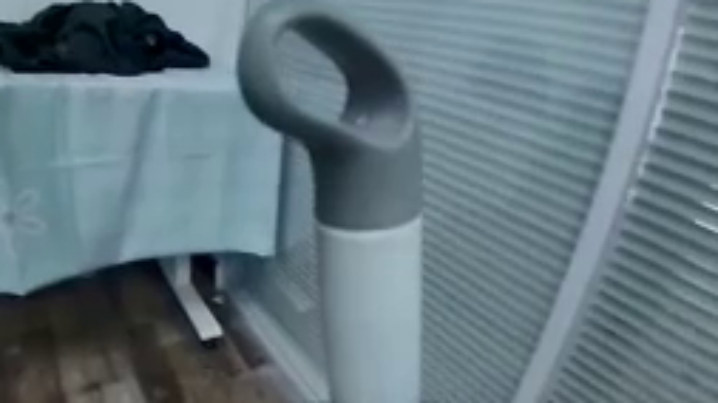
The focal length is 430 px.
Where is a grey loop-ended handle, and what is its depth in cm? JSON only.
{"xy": [367, 151], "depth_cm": 8.2}
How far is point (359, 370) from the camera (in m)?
0.094
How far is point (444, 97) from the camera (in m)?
0.683
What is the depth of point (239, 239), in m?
1.066
